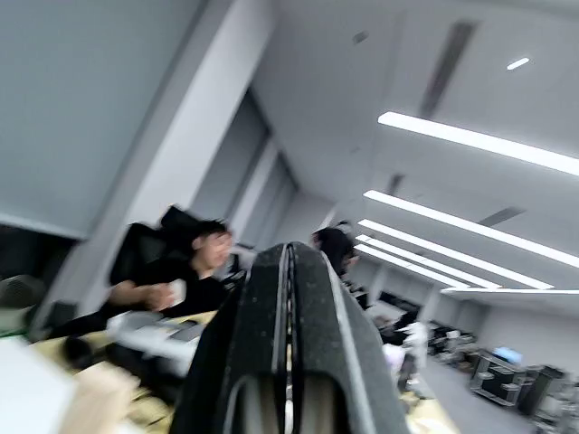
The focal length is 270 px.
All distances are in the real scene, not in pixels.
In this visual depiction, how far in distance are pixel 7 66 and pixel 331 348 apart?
1.53 metres

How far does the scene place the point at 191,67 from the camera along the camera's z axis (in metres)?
1.56

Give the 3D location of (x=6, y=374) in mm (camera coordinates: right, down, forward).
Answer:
(-463, 232, 438)

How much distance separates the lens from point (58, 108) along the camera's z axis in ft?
3.84

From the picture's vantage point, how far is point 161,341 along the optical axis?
61.7cm

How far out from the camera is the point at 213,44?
5.085 ft

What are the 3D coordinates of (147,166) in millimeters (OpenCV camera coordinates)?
(-776, -366, 1516)

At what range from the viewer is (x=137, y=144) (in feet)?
5.09

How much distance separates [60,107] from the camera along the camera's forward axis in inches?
46.25

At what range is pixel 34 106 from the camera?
43.17 inches

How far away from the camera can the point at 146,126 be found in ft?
5.12

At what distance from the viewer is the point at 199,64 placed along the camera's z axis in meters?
1.55

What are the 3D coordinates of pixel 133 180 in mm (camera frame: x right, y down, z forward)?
(-858, -292, 1521)
